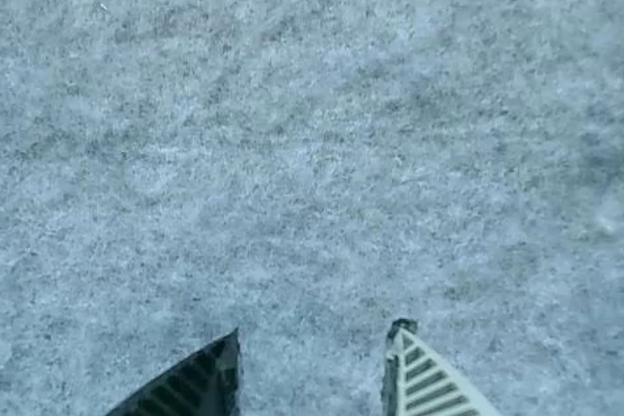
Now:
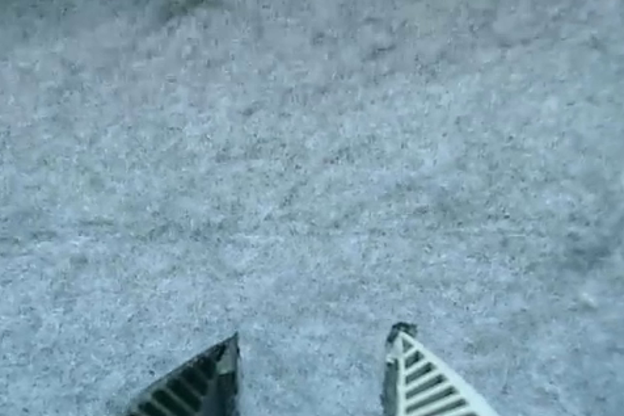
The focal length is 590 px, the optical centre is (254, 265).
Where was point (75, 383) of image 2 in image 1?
out of view
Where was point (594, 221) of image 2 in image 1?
[619, 116]
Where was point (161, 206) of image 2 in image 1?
[45, 109]
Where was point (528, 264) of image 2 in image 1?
[530, 178]
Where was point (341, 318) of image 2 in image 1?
[287, 257]
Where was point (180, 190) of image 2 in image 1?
[69, 86]
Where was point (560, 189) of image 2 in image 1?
[577, 72]
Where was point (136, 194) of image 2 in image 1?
[10, 93]
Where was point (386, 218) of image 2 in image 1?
[344, 118]
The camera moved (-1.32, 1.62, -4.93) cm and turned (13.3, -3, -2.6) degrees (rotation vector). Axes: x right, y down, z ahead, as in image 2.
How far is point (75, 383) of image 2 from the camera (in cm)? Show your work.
Match in image 1: out of view, so can't triangulate
Estimated depth: about 20.2 cm
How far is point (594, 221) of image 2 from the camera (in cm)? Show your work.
Match in image 1: (619, 116)
Lens distortion: small
Without the rotation = (619, 116) rotated by (-13.3, 3, 2.6) degrees = (656, 271)
Parallax in x = 656 - 594 = 62 px
Pixels from centre = 656 - 254 = 402 px
Depth = (focal length * move right - pixels from centre * move ahead) / parallax = (590 * (-1.32) - 402 * (-4.93)) / 62 = (-778.8 - (-1981.86)) / 62 = 1203.06 / 62 = 19.4 cm
